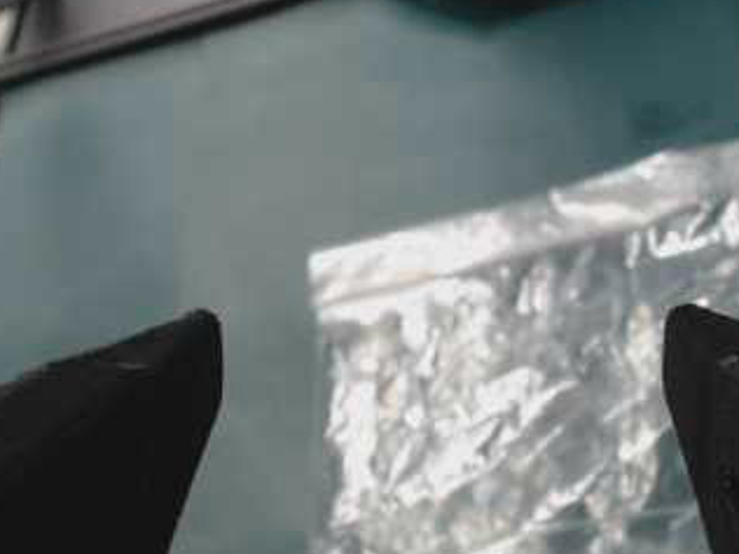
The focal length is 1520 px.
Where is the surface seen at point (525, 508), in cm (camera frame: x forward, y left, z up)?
(49.8, -5.1, -7.6)

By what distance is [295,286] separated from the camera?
0.625 m

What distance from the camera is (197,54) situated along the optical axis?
787mm

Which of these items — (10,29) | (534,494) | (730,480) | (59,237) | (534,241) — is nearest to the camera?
(730,480)

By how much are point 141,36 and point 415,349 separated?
0.312m

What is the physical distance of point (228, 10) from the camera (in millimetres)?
795

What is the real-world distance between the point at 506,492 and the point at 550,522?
0.021 m

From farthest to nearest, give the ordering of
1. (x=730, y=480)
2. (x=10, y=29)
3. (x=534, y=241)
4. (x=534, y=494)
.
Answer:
1. (x=10, y=29)
2. (x=534, y=241)
3. (x=534, y=494)
4. (x=730, y=480)

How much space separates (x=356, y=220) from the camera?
643mm

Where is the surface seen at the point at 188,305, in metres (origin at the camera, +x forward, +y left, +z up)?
(0.639, 0.076, -0.012)

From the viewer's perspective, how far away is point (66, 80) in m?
0.812

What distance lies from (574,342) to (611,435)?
0.047m

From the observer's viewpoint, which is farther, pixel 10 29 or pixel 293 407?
pixel 10 29

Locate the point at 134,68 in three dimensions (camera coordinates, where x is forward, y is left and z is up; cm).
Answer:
(79.7, 12.2, 10.8)

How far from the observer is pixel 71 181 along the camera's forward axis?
2.425 ft

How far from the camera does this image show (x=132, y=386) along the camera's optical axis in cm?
13.1

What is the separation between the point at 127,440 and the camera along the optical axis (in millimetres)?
131

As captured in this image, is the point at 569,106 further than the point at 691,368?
Yes

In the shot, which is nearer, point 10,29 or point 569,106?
point 569,106

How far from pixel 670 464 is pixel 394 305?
5.70 inches

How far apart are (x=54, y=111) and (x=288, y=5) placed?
0.434ft

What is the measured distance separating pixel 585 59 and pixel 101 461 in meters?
0.571

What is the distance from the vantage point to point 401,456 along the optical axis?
1.748ft
